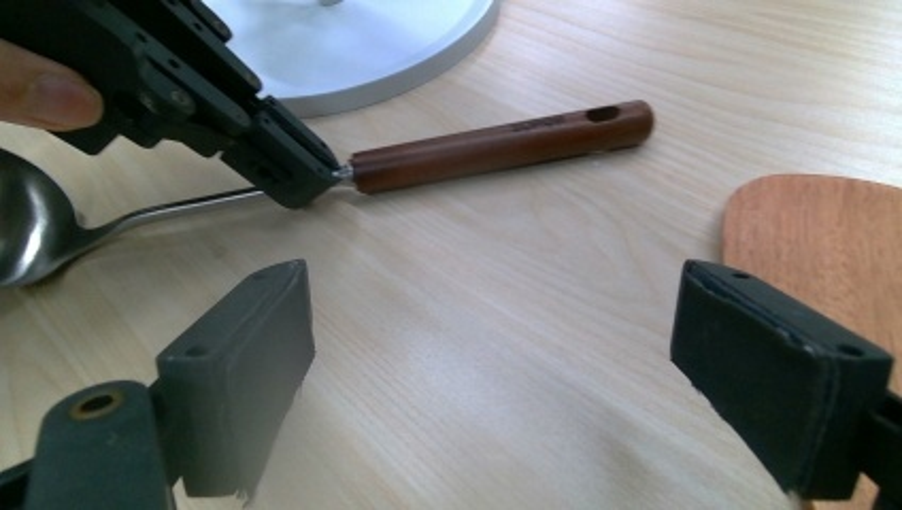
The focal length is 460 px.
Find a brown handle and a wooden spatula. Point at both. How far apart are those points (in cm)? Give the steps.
Brown handle: pixel (609, 128), depth ≈ 18.4 cm
Wooden spatula: pixel (813, 226), depth ≈ 15.5 cm
Gap across the image ≈ 7.2 cm
Depth gap = 18.4 − 15.5 = 2.9 cm
Distance = √(gap across the image² + depth gap²) = √(7.2² + 2.9²) = 7.8 cm
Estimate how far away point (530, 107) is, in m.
0.218
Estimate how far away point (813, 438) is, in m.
0.064
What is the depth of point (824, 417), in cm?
6.3
